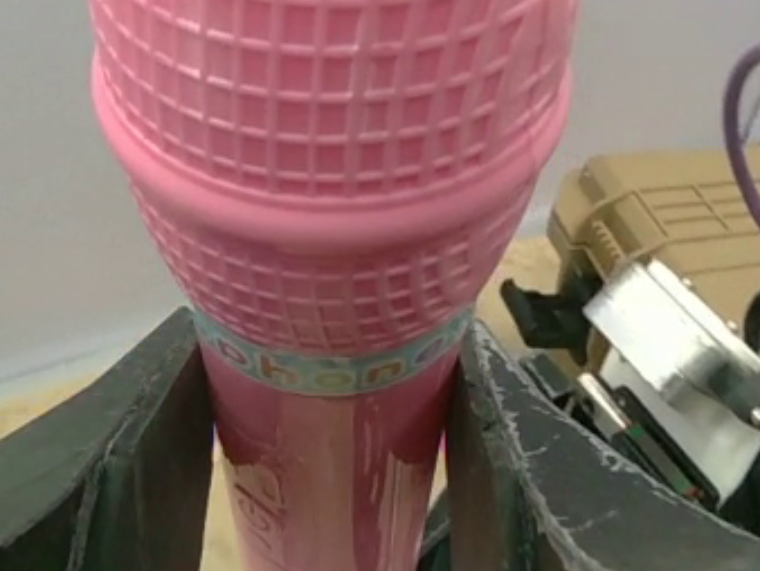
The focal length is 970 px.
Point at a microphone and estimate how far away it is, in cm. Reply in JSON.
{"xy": [329, 30], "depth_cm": 7.3}
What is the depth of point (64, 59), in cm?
66.6
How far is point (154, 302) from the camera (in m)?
0.835
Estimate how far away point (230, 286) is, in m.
0.096
